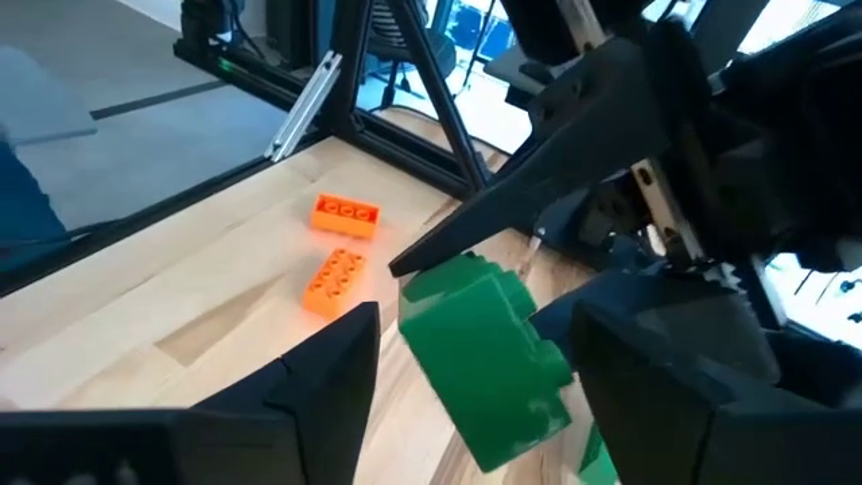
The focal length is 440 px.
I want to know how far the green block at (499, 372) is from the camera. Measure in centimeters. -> 10.6 cm
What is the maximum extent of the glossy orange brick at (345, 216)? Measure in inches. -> 2.5 in
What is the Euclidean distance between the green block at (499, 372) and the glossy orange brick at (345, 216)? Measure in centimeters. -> 35.3 cm
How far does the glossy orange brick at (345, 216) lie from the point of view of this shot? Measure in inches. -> 17.2 in
